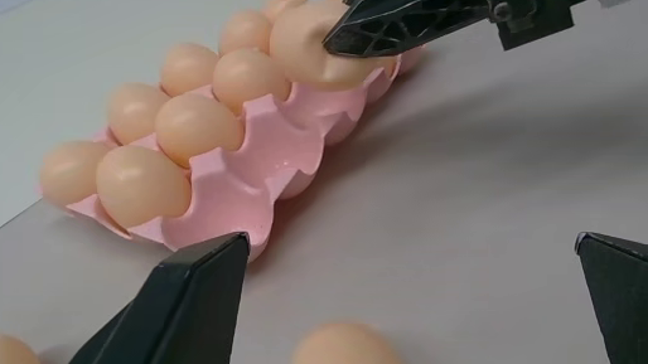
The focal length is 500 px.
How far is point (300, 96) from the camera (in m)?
0.279
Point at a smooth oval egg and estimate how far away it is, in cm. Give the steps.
Location: (67, 178)
Opposite edges: (58, 205), (81, 141)
Size in pixels = sqrt((81 - 58)^2 + (205 - 141)^2) = 68 px
Actual size ≈ 3.4 cm
Distance = focal length * actual size / size in pixels = 500 * 3.4 / 68 = 25.0 cm
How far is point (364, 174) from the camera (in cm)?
26.8
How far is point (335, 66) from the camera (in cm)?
27.4
